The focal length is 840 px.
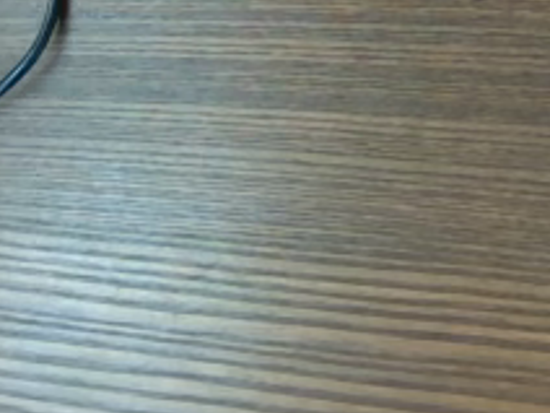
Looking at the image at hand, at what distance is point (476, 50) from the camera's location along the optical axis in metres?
0.21

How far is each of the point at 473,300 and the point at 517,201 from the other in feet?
0.11

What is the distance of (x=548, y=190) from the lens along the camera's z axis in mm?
222

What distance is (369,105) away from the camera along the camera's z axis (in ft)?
0.74

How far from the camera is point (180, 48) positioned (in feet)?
0.76

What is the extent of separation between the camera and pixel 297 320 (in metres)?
0.26

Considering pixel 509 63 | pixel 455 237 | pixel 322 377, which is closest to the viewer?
pixel 509 63

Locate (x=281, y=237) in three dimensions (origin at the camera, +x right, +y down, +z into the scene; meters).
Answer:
(0.002, 0.009, 0.250)

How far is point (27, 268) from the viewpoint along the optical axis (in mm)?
281

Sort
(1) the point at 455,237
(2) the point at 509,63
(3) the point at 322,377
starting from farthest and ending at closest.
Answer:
(3) the point at 322,377, (1) the point at 455,237, (2) the point at 509,63

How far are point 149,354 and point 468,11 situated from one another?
0.15 metres

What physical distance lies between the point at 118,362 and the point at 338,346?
3.00 inches

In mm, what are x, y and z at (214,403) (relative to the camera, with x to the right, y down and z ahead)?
(-20, 63, 284)

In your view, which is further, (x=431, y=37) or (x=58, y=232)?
(x=58, y=232)

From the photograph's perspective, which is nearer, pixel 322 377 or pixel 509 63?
pixel 509 63

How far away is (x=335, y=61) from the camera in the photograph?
0.728 ft

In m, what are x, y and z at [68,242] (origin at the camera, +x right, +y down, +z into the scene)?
(-0.066, 0.011, 0.271)

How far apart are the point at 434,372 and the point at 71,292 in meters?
0.12

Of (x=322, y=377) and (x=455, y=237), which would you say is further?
(x=322, y=377)

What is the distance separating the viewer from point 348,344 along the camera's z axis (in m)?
0.26

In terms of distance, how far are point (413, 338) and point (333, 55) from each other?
0.09 meters

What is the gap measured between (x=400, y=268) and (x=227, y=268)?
5.3 cm

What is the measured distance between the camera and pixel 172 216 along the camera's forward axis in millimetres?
257
